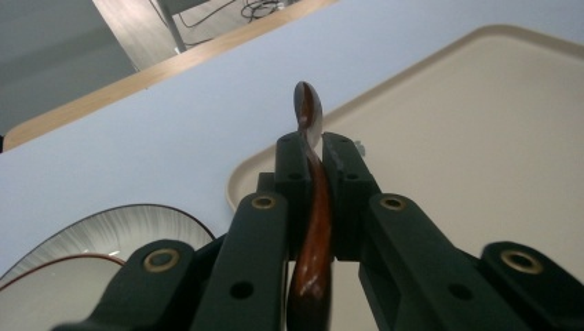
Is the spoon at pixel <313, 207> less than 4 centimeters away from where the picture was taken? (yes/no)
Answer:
No.
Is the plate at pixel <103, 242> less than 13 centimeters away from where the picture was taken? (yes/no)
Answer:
No.
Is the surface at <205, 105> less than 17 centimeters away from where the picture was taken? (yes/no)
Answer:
No.
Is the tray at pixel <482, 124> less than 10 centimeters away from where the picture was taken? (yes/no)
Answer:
No.
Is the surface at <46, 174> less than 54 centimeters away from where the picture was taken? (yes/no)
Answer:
Yes.
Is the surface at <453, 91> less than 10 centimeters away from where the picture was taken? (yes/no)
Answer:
No.
